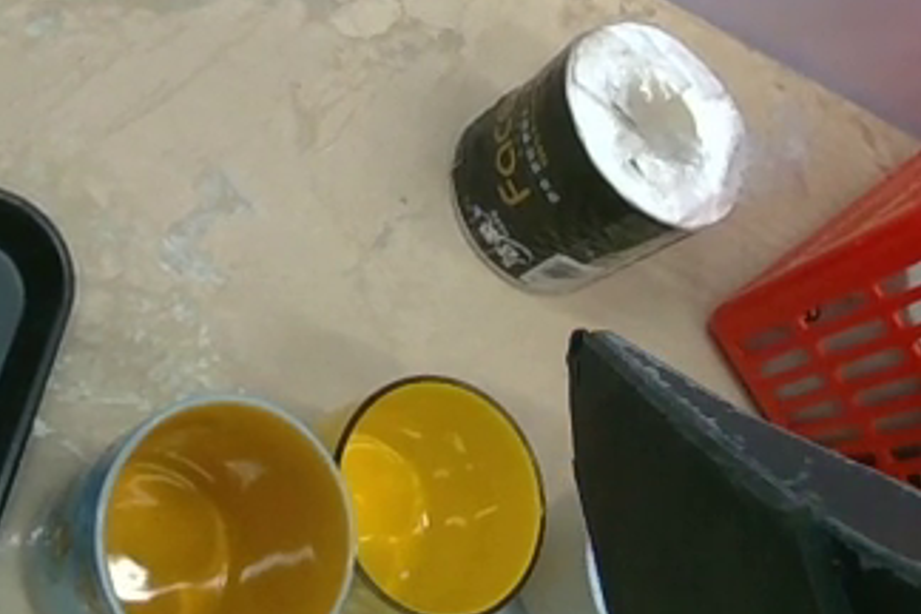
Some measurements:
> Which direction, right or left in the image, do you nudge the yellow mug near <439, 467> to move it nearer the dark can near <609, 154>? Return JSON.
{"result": "right"}
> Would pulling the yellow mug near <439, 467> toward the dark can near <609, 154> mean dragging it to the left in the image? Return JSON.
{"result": "no"}
